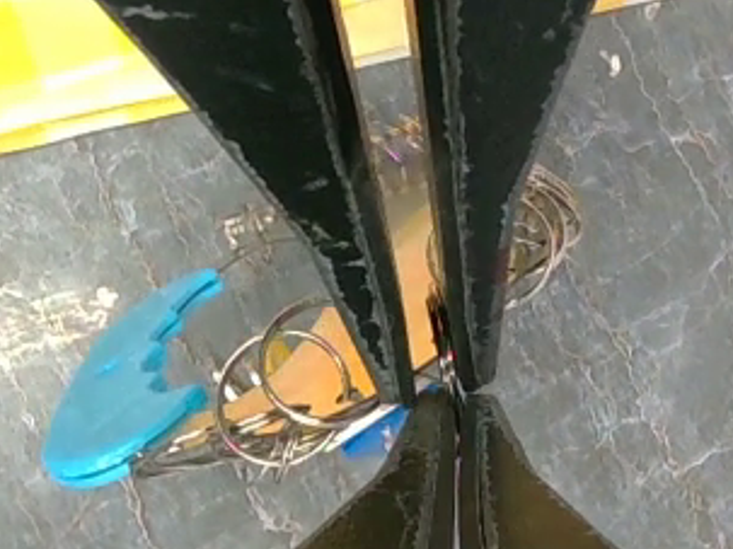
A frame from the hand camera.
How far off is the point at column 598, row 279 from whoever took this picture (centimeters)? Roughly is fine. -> I'd estimate 37 centimeters.
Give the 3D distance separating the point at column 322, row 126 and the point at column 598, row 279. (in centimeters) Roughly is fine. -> Somewhere around 29 centimeters.
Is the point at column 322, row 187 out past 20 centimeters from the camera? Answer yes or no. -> no
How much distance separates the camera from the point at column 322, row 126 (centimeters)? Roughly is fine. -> The point at column 322, row 126 sits about 9 centimeters away.
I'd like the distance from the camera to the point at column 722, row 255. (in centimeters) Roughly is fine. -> That's 37 centimeters.
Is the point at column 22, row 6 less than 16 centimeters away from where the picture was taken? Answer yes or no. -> no
